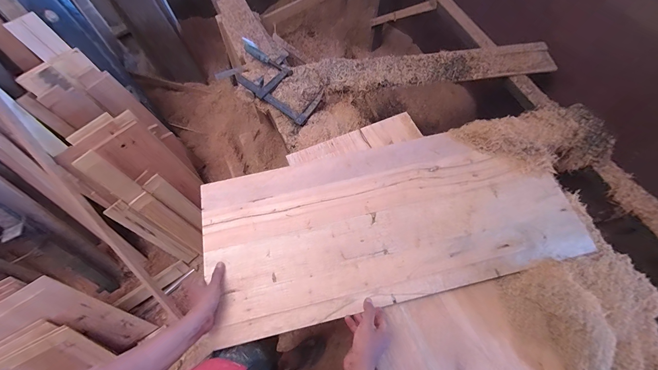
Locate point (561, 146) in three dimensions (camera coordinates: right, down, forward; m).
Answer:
(0.788, -0.130, 0.940)

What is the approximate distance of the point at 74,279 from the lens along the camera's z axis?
139.5 cm

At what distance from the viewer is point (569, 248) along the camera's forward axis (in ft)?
2.204

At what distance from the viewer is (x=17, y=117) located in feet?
3.563

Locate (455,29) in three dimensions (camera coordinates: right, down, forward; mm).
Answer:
(945, -1165, 2072)

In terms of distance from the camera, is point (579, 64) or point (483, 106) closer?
point (579, 64)

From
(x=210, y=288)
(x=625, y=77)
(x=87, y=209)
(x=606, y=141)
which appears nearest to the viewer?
(x=210, y=288)

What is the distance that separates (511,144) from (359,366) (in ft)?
2.218

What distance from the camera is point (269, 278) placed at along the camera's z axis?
64.7 centimetres

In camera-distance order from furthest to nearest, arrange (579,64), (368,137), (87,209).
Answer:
(87,209), (579,64), (368,137)

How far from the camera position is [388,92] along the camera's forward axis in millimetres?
1776

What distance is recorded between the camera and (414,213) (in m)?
0.702

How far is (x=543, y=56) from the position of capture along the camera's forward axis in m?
1.184

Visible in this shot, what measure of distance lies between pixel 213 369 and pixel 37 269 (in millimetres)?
1349

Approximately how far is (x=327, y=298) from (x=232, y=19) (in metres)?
1.394

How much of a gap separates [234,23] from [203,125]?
0.752 m

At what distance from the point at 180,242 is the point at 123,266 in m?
0.382

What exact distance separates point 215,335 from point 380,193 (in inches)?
19.95

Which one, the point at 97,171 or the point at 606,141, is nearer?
the point at 606,141

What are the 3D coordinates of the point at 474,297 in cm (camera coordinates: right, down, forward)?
(33.7, 26.2, 64.2)

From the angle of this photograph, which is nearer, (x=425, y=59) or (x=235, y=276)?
(x=235, y=276)

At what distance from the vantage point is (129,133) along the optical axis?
3.591 ft

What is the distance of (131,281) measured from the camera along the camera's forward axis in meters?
1.478
